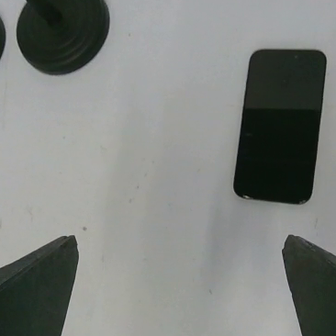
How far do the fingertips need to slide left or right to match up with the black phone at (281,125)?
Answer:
Looks like 9.4 cm to the right.
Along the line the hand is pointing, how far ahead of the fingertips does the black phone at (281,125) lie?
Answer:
The black phone at (281,125) is 18.6 cm ahead.
